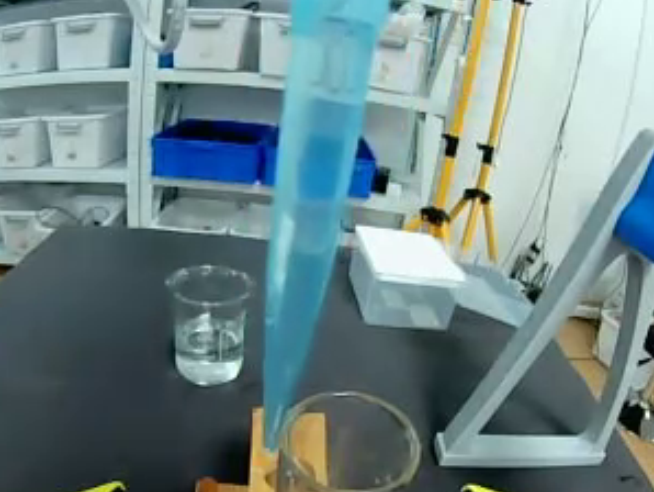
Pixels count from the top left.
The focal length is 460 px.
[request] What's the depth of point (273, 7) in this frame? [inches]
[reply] Looking through the camera, point (273, 7) is about 74.1 inches away.
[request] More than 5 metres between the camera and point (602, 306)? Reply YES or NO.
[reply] NO.
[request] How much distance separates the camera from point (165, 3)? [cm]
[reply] In this image, the depth of point (165, 3) is roughly 153.5 centimetres.
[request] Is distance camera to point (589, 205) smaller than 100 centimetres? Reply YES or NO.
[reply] NO.
